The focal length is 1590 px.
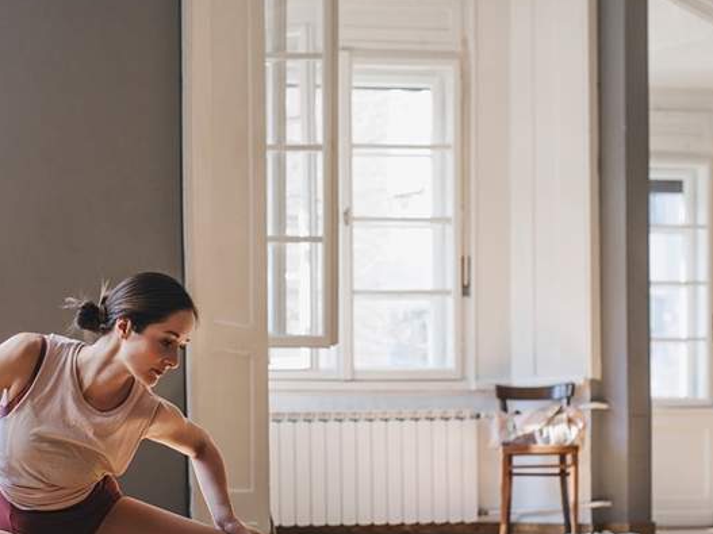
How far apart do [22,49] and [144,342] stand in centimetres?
184

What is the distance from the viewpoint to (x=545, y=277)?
318 inches

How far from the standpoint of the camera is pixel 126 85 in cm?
497

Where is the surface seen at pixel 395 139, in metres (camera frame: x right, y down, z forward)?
(0.20, -0.66, 8.24)

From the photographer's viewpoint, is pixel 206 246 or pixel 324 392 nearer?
pixel 206 246

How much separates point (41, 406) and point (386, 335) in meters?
4.95

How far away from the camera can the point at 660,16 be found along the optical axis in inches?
347

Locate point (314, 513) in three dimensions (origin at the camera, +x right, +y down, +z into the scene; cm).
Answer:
(-21, 123, 792)

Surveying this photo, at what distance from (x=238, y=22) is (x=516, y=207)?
3185mm

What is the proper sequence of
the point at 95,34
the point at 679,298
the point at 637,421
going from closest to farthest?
the point at 95,34, the point at 637,421, the point at 679,298

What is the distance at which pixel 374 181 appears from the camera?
26.9 feet

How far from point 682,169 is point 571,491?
3010 mm

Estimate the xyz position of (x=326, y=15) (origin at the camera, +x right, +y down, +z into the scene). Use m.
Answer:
(-0.12, -0.98, 6.25)

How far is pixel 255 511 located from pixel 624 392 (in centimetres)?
299

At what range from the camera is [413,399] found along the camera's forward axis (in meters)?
8.24

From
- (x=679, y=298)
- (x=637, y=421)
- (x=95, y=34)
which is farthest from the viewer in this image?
(x=679, y=298)

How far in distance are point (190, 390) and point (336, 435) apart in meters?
3.03

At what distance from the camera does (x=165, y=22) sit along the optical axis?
16.6 feet

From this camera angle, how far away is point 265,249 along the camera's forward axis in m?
5.39

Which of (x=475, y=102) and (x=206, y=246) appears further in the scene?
(x=475, y=102)

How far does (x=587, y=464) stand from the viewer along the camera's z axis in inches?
307

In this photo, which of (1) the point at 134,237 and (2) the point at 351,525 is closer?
(1) the point at 134,237

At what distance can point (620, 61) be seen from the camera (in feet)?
25.6
